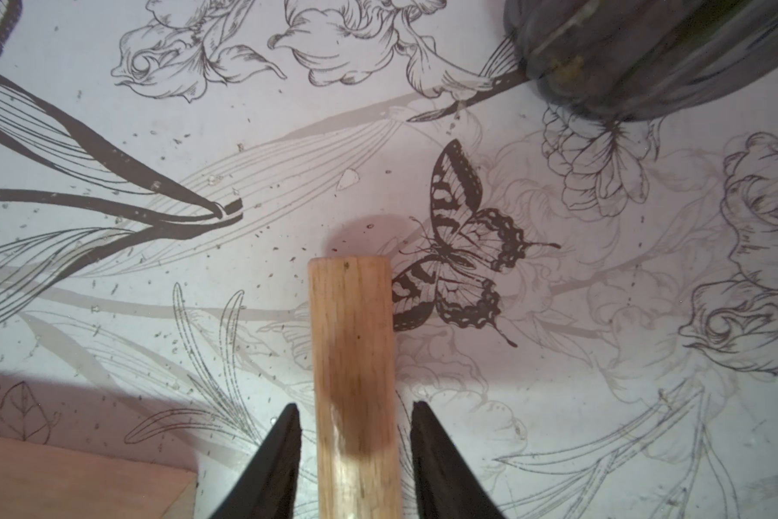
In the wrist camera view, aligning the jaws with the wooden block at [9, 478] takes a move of 5.5 inches to the left and 1.6 inches down.
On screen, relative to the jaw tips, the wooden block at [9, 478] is lower.
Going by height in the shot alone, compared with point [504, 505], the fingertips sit higher.
